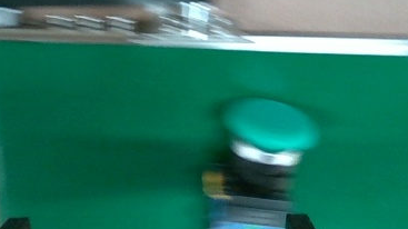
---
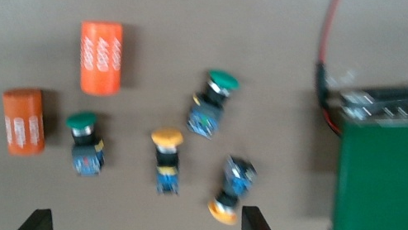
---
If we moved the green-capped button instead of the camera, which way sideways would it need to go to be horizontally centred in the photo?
right
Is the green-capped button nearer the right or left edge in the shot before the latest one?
right
